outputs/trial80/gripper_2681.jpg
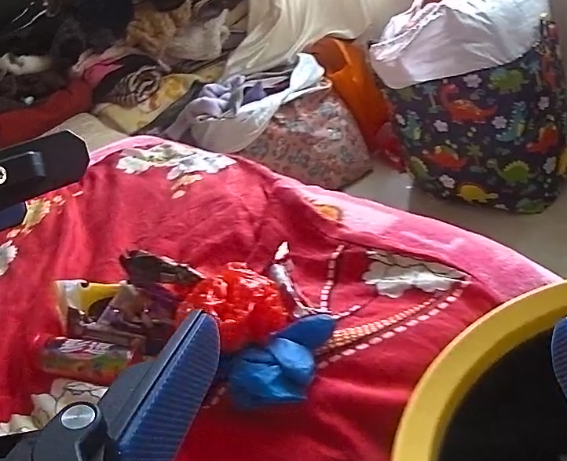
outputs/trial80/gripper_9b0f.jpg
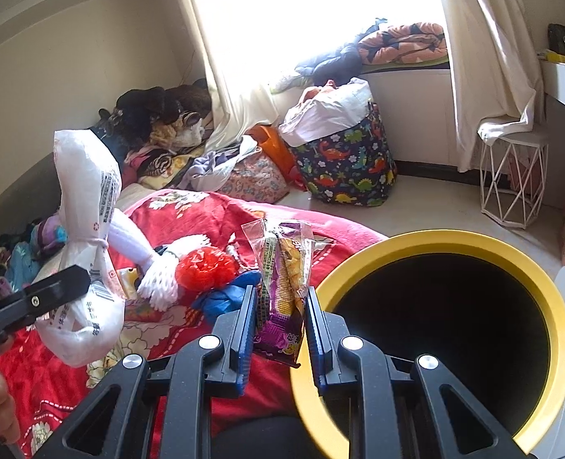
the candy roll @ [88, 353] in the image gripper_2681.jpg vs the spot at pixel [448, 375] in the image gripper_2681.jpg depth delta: 83 millimeters
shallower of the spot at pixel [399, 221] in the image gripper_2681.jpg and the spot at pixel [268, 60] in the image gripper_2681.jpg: the spot at pixel [399, 221] in the image gripper_2681.jpg
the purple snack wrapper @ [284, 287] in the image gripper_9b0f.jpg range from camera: 115 millimeters
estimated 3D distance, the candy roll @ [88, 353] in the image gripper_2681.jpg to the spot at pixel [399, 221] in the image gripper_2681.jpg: 300 millimeters
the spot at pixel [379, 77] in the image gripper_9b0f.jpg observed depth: 1141 millimeters
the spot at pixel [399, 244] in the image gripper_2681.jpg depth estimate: 387 millimeters
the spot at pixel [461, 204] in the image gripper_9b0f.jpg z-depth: 1043 millimeters
